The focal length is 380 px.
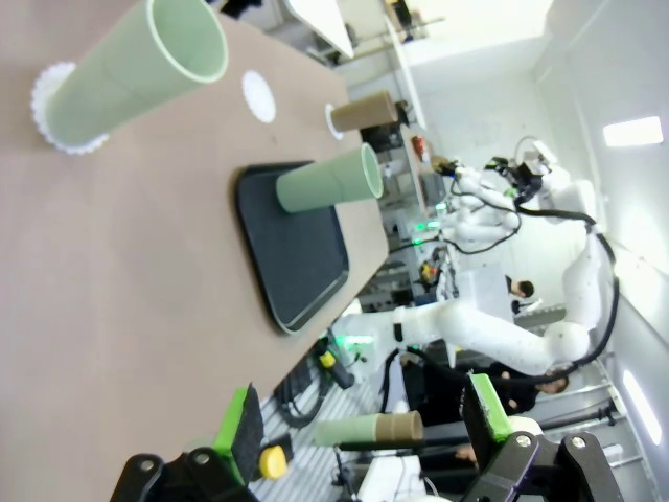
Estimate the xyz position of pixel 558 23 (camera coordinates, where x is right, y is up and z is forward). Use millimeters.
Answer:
(2457, 2547, 3074)

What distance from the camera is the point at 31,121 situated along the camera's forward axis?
0.240 metres

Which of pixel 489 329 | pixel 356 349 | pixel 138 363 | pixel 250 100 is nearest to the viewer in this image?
pixel 138 363

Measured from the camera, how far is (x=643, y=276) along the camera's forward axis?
8.801 feet

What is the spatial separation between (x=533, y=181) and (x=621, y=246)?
3183mm

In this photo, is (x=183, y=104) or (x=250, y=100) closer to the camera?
(x=183, y=104)

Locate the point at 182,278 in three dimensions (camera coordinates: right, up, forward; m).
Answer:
(-0.166, -0.024, 0.397)

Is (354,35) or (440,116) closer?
(354,35)

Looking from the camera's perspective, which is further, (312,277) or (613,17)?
(613,17)

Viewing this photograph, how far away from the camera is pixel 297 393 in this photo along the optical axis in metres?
0.806

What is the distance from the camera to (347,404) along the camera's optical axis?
1054 millimetres

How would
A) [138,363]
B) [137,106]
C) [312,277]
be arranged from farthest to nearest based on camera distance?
[312,277]
[138,363]
[137,106]

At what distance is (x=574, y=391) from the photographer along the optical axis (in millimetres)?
3286

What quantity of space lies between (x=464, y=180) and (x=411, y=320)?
5.039ft

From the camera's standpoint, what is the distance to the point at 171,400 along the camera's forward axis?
1.136 feet

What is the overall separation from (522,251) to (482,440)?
5.009m

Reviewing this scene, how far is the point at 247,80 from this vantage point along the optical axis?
0.592m

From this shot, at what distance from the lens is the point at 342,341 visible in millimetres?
1078

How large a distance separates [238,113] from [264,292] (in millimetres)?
279

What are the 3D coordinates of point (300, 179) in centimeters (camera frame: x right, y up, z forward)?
(-5.3, 12.3, 59.6)

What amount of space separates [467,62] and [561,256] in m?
2.724

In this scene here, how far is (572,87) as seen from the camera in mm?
3336

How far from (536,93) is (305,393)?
4.771 metres
